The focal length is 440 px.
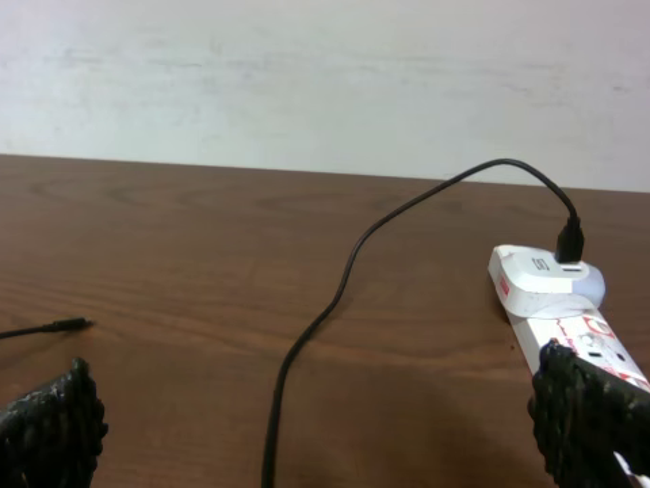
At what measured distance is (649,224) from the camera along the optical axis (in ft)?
1.68

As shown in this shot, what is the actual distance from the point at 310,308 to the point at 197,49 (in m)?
0.38

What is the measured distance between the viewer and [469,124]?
0.57 m

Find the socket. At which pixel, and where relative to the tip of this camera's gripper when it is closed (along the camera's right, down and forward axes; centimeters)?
(568, 319), offset (18.1, 2.0, 23.1)

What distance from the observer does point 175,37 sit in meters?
0.54

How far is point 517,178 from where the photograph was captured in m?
0.60

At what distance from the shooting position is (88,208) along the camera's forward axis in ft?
1.68

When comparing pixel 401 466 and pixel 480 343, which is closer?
pixel 401 466

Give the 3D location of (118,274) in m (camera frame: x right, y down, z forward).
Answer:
(-0.194, 0.029, 0.403)

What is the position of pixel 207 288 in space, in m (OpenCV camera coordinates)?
(-0.105, 0.039, 0.389)

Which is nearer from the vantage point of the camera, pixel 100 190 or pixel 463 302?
pixel 463 302

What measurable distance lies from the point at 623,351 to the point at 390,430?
173mm

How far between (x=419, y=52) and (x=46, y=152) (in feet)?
1.81

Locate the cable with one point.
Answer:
[335, 302]

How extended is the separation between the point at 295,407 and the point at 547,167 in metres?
0.48

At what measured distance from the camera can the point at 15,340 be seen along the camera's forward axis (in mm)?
326

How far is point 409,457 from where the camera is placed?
0.854ft

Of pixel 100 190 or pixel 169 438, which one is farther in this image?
pixel 100 190

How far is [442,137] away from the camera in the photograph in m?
0.58

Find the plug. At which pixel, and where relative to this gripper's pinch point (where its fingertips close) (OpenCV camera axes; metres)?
[71,326], offset (-0.198, 0.031, 0.244)
